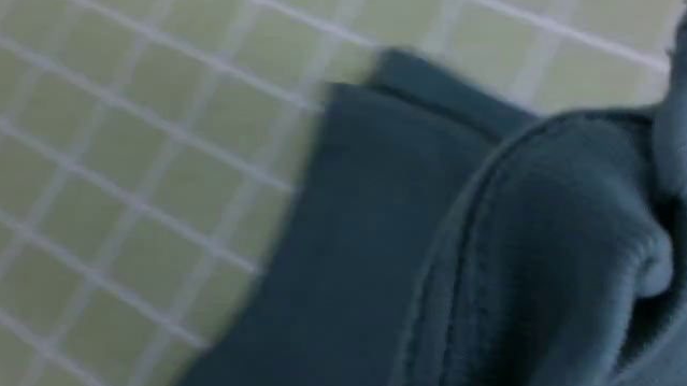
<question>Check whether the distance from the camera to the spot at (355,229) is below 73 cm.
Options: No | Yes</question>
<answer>Yes</answer>
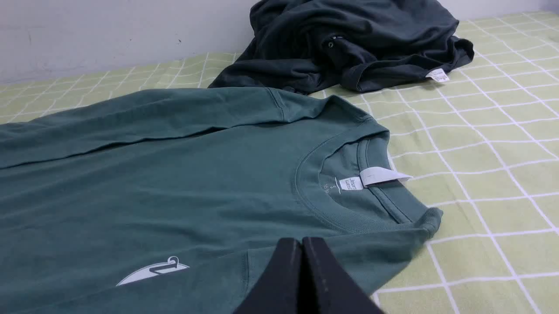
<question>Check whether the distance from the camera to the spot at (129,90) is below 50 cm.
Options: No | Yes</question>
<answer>No</answer>
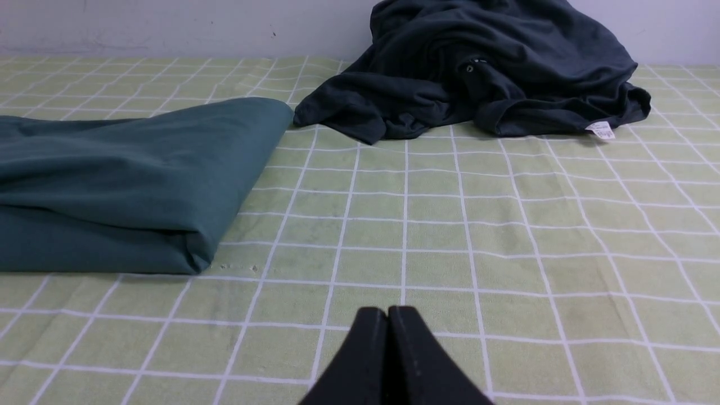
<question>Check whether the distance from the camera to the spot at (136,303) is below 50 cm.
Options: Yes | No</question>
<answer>Yes</answer>
